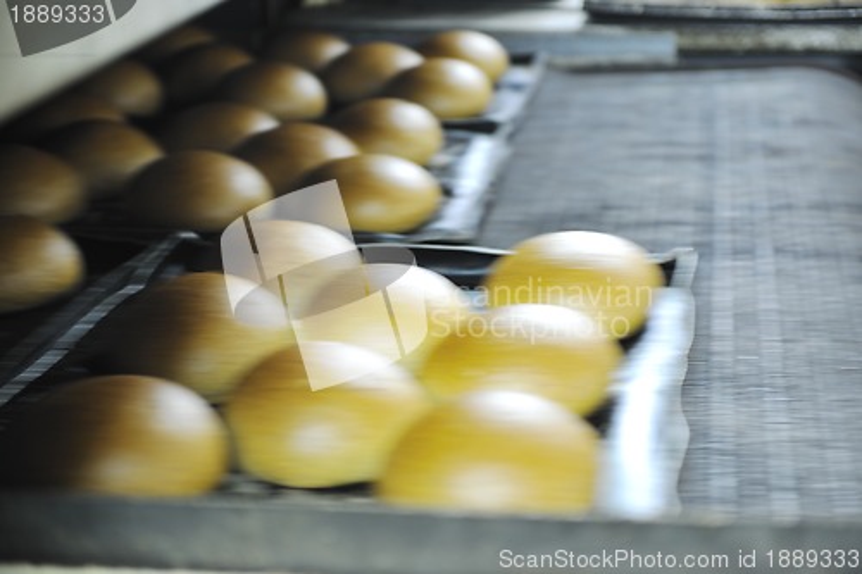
**Question:** What size is the round bread roll at x=495, y=457 along its longest edge in m? Leave out the unit.
**Answer:** 0.12

**Question:** Which is the more distant of the round bread roll at x=495, y=457 and the baking tray at x=445, y=226?
**Answer:** baking tray

**Question:** Between the round bread roll at x=495, y=457 and the baking tray at x=445, y=226, how far is it in m? Leave out the unit.
**Answer:** 0.48

